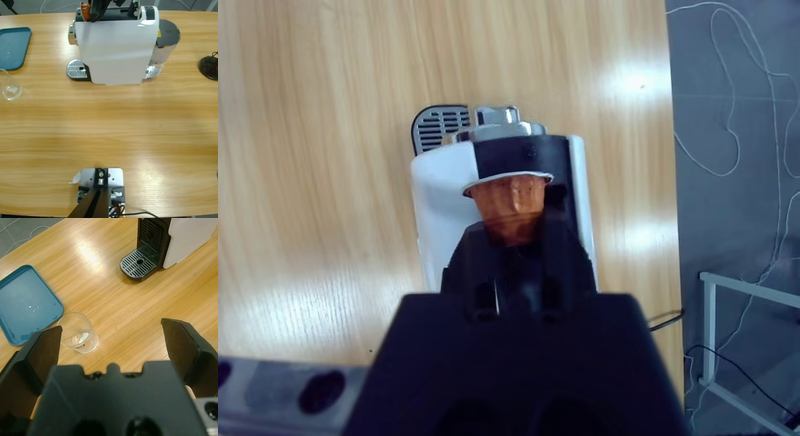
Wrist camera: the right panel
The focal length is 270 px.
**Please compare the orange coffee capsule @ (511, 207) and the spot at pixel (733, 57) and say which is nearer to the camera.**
The orange coffee capsule @ (511, 207).

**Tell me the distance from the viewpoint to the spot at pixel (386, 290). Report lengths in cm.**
Approximately 31.0 cm.

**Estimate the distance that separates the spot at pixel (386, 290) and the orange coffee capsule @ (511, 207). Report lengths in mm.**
Approximately 264 mm.

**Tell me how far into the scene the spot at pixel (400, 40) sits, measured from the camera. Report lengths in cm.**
Approximately 29.1 cm.

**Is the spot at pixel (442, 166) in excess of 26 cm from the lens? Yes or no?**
No.

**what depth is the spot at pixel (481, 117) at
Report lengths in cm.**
Approximately 14.7 cm.

